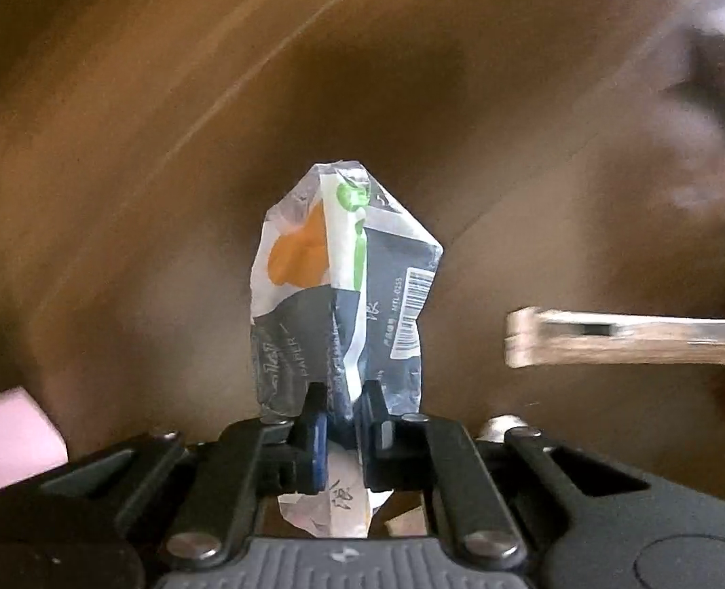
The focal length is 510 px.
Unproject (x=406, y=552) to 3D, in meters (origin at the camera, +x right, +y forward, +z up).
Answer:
(0.006, 0.064, -0.036)

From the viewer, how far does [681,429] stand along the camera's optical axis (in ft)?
0.84

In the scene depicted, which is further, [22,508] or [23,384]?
[23,384]

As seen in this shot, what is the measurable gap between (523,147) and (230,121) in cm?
15.2

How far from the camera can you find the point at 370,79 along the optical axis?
24.1 cm

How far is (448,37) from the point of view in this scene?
0.24 metres

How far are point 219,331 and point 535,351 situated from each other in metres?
0.17

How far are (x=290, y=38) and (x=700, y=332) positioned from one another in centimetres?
28.5

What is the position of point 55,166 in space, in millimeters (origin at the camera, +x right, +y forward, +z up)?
(-179, 249, 74)

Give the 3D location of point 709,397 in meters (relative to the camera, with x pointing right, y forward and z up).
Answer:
(0.214, 0.254, -0.065)

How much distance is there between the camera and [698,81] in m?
0.24

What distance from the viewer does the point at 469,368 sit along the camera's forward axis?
25.7 cm

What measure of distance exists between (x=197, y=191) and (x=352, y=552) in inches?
8.76

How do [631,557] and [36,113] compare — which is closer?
[631,557]

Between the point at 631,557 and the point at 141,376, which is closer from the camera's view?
the point at 631,557

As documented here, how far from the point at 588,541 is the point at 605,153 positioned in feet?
0.77

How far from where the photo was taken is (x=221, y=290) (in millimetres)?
256

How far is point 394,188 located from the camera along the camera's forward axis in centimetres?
24.8

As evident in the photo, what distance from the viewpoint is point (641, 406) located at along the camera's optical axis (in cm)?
25.6

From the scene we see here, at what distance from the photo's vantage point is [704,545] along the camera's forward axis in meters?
0.05

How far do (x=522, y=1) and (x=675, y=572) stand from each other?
0.895 feet
